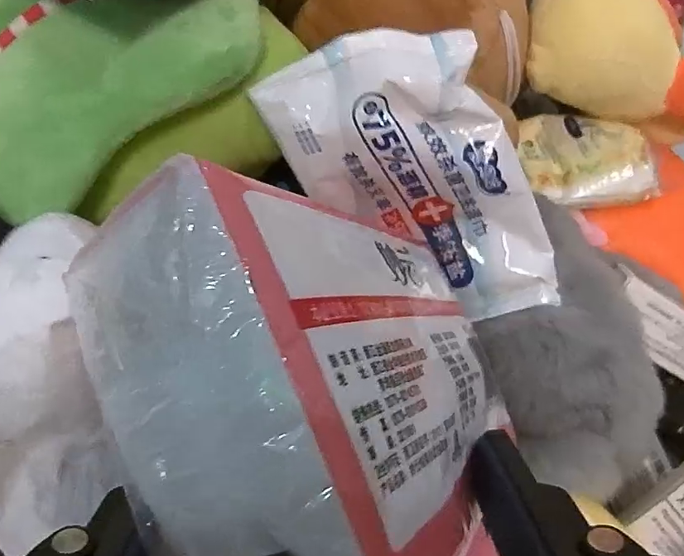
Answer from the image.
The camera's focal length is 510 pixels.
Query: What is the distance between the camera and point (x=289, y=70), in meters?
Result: About 0.145 m.
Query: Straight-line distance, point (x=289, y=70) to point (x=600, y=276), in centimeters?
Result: About 12.9 cm.
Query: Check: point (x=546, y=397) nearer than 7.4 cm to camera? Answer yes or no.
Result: No.
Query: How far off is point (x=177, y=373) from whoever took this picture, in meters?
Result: About 0.077 m.
